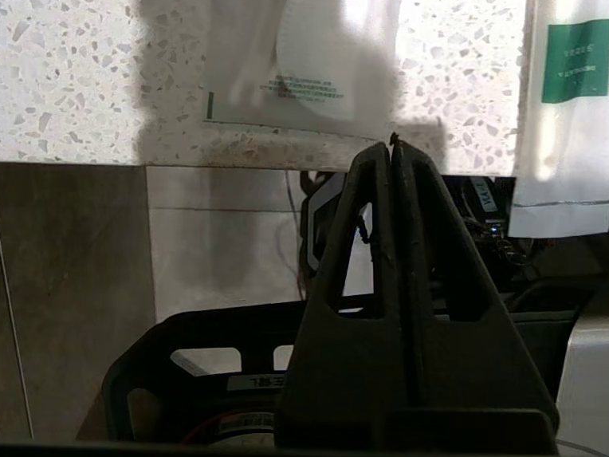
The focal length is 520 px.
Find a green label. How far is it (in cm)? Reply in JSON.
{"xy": [579, 42], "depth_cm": 18.6}
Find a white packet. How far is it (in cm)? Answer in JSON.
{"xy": [561, 204], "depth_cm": 21.3}
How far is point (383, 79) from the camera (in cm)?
19.0
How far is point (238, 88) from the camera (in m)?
0.188
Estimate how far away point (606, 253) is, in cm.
33.3
